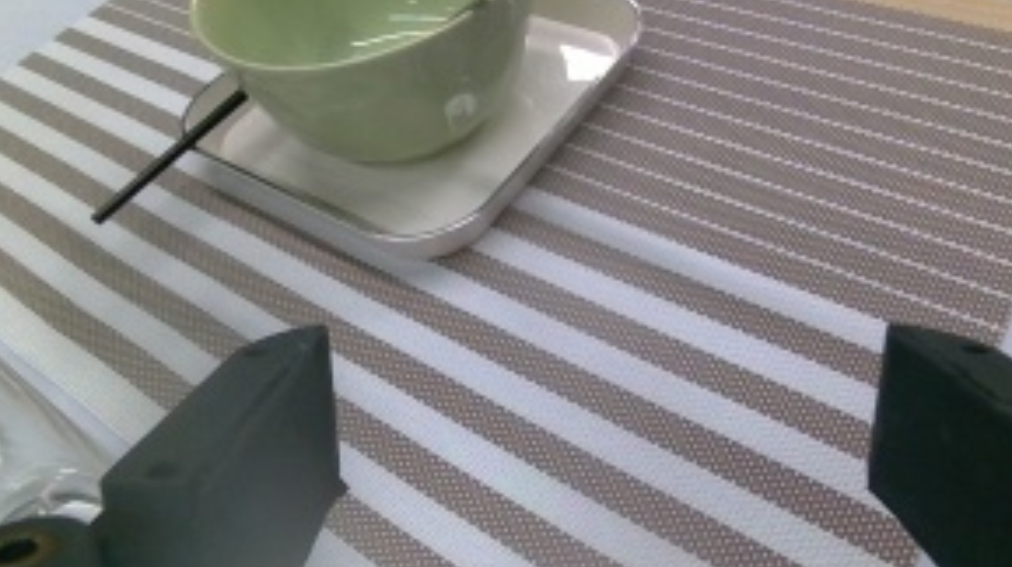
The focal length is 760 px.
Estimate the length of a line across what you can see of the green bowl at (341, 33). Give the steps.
Real size ≈ 11.0 cm
Edges: (194, 31), (523, 31)
Size in pixels = 523 − 194 = 329 px
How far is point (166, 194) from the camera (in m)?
0.309
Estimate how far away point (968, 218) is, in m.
0.242
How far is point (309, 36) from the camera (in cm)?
30.8
